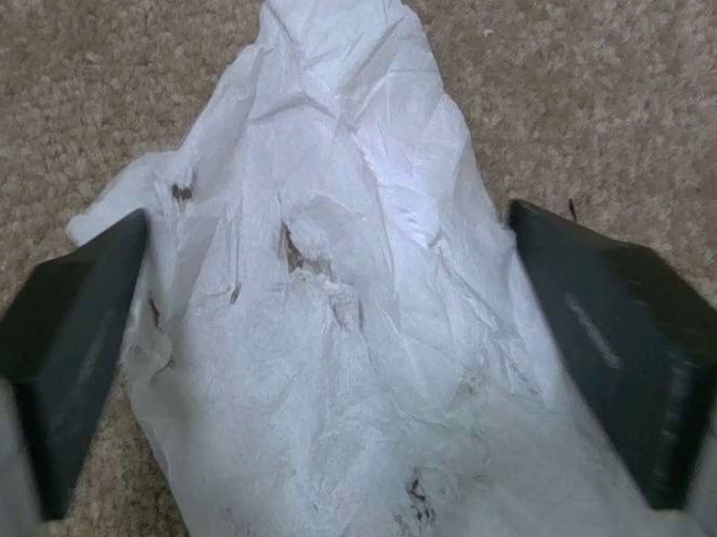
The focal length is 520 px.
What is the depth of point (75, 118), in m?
0.139
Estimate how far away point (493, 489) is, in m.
0.110
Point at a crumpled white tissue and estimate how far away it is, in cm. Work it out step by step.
Position in the image: (337, 289)
Endpoints: (144, 433), (514, 240)
Size in pixels = √((514 − 144)² + (433 − 240)²) = 417 px
Physical size ≈ 9.4 cm
Depth = focal length × physical size / size in pixels = 520 × 9.4 / 417 = 11.7 cm
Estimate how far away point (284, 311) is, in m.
0.119
